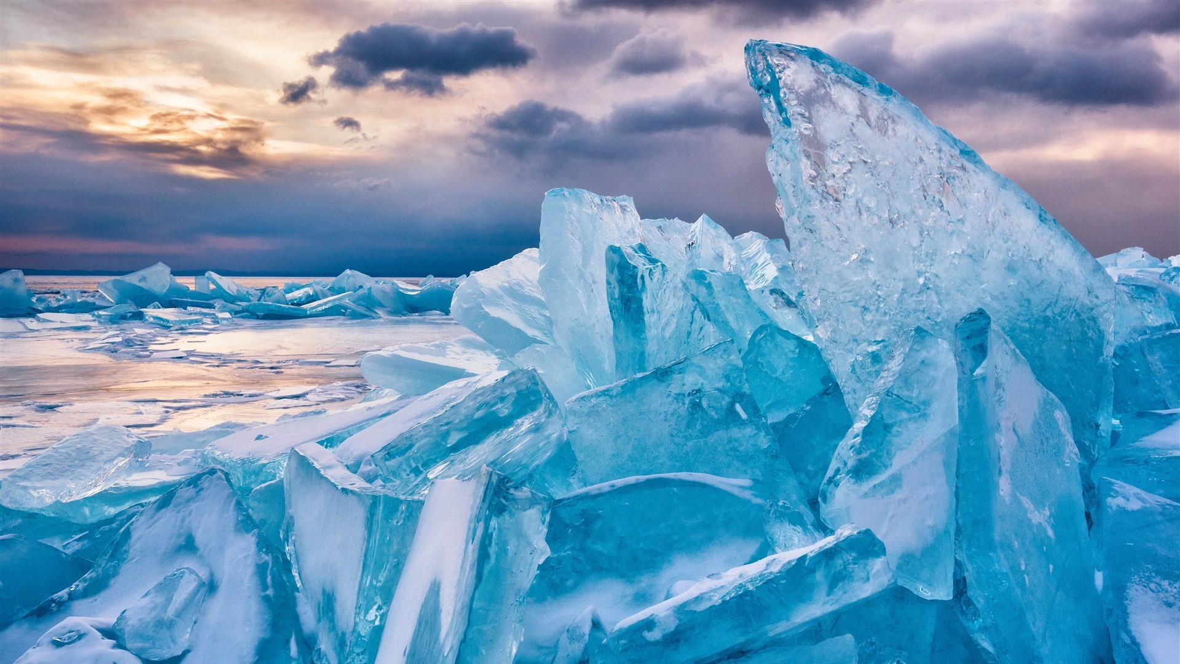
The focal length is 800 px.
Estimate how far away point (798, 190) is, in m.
1.99
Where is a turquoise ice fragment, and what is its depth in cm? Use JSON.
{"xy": [923, 235], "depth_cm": 190.4}
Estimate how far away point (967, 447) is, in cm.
151.5
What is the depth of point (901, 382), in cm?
159.9
